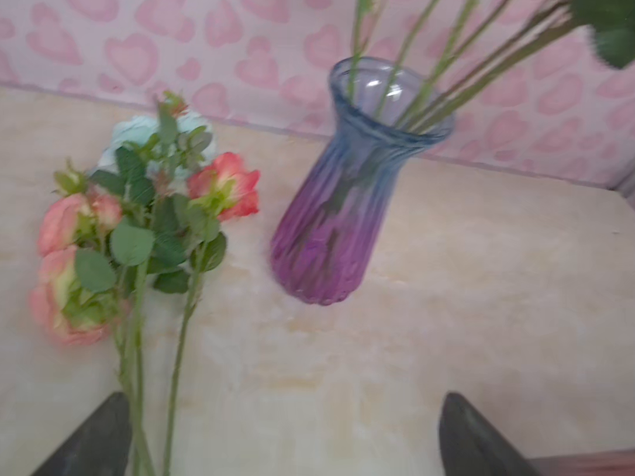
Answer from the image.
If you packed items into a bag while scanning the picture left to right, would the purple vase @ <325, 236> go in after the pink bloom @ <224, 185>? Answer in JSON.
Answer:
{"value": "yes"}
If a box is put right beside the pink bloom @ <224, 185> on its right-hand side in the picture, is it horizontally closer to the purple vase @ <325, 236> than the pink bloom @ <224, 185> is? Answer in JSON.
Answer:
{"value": "yes"}
